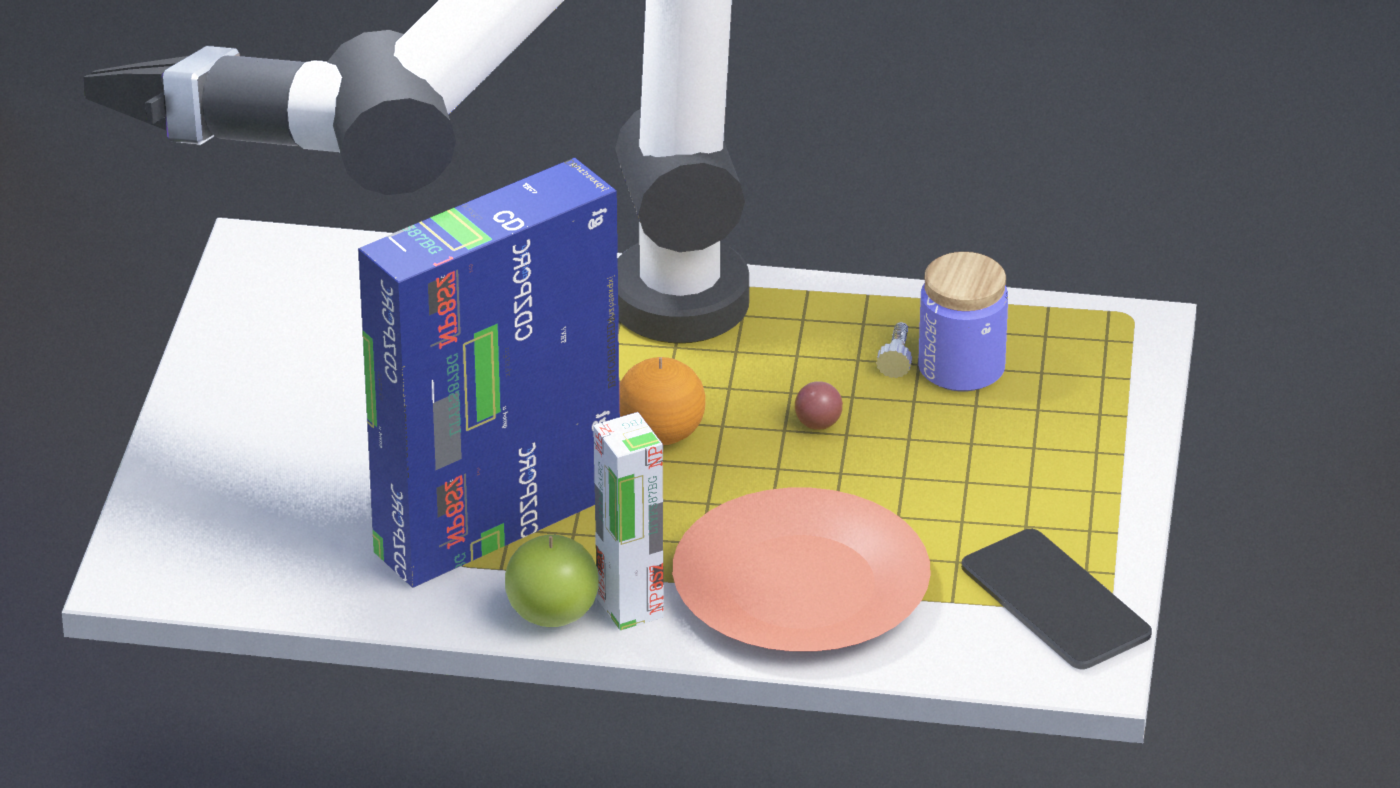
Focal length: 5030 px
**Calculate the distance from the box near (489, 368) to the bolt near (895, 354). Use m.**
0.43 metres

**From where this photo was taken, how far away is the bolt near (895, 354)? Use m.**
4.18 metres

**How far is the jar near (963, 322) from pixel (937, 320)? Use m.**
0.02 metres

